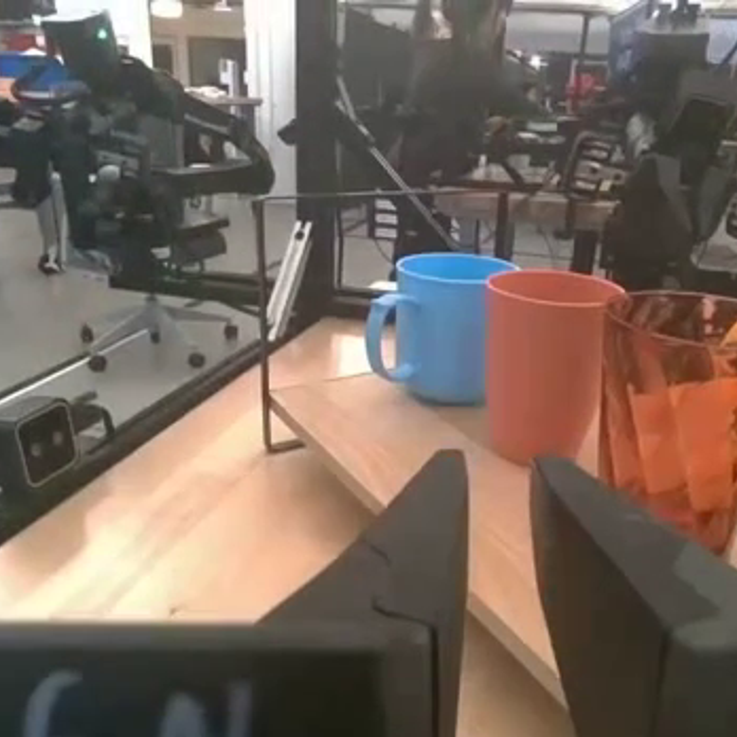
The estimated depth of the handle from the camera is 45.7 cm.
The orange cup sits 29.8 cm from the gripper's fingertips.
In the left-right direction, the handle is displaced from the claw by 3.0 cm to the left.
